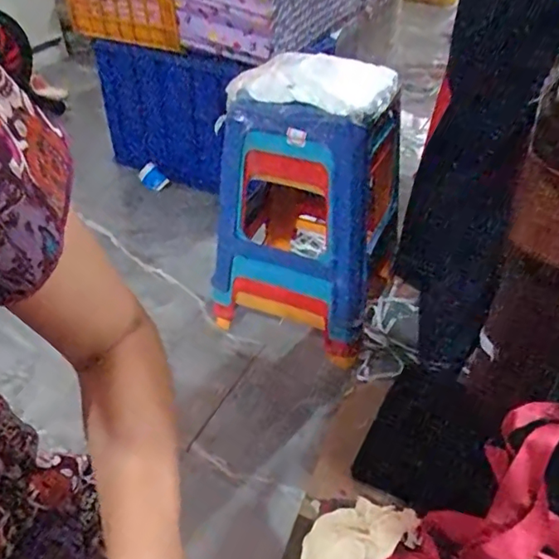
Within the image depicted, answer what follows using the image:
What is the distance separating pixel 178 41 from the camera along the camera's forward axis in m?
1.558

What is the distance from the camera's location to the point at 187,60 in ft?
5.124

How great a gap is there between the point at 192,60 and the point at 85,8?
0.405m

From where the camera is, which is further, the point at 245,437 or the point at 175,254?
the point at 175,254

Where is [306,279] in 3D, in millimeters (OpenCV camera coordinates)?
(53, -1, 1078)

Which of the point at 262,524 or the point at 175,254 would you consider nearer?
the point at 262,524

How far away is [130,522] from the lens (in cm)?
29.0

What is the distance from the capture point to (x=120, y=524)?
0.290 m

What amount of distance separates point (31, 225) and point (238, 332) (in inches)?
38.92

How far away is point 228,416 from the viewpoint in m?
1.108

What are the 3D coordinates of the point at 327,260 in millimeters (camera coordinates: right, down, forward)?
(93, -37, 1064)

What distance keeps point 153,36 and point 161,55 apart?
0.055m

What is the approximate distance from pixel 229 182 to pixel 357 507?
880 mm

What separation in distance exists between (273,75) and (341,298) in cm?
44.0

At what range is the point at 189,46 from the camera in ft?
5.072

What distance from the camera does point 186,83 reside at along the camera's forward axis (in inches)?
62.88

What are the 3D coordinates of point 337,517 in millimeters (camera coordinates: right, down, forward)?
(40, 164, 374)

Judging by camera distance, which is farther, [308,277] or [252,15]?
[252,15]

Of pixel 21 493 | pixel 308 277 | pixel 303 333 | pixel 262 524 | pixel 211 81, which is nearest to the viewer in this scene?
pixel 21 493

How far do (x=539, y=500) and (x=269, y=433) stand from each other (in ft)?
2.489

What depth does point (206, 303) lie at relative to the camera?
1338 mm

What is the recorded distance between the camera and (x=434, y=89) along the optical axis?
7.192 ft

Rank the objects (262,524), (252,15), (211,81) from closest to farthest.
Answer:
(262,524) → (252,15) → (211,81)
